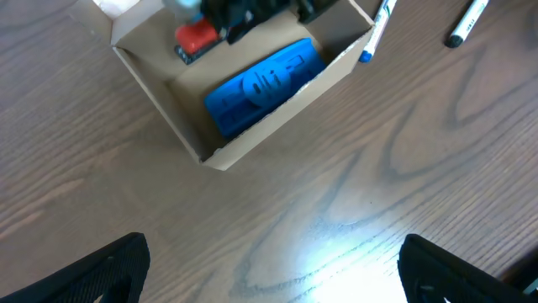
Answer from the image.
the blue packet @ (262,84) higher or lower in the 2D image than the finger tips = Higher.
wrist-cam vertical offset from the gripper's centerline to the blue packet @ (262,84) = Up: 0.6 cm.
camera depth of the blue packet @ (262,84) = 30.1 cm.
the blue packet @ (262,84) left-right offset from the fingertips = Left: 0.9 cm.
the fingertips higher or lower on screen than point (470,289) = Higher.
